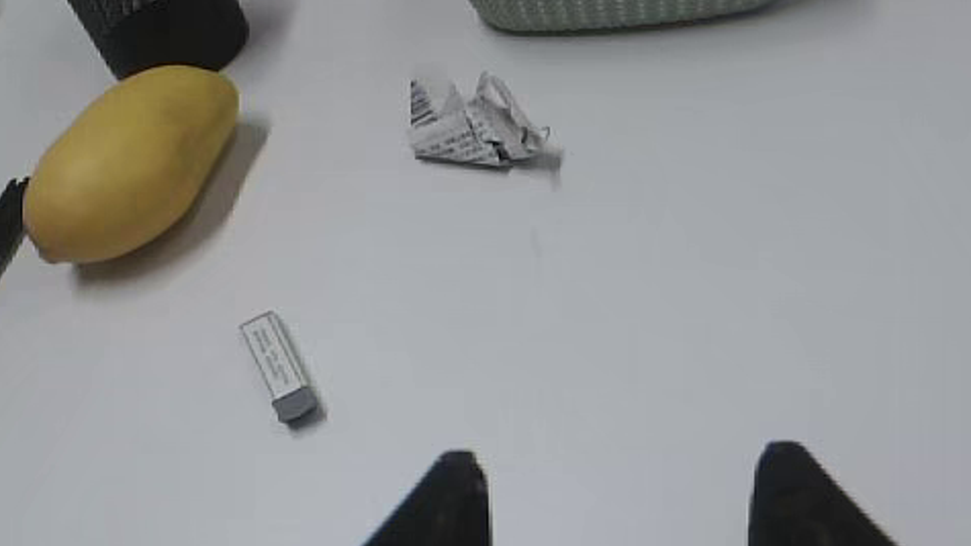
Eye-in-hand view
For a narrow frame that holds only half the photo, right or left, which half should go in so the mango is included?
Left.
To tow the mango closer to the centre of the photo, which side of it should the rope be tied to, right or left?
Right.
